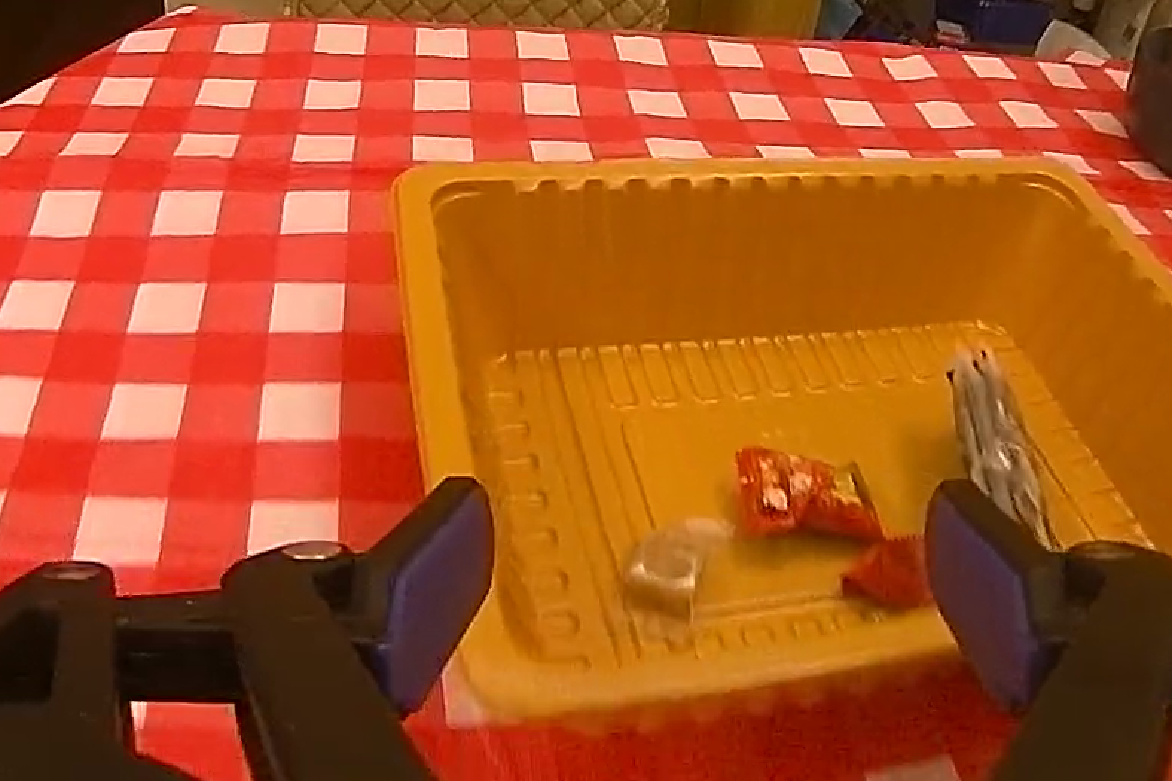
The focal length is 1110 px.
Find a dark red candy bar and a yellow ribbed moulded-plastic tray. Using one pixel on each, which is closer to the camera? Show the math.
Dark red candy bar: at (787, 494), depth ≈ 33.9 cm
Yellow ribbed moulded-plastic tray: at (613, 326), depth ≈ 40.7 cm
Compare the depths: 33.9 < 40.7
Answer: dark red candy bar
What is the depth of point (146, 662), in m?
0.083
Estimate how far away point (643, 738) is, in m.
0.278
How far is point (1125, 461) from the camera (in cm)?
38.7
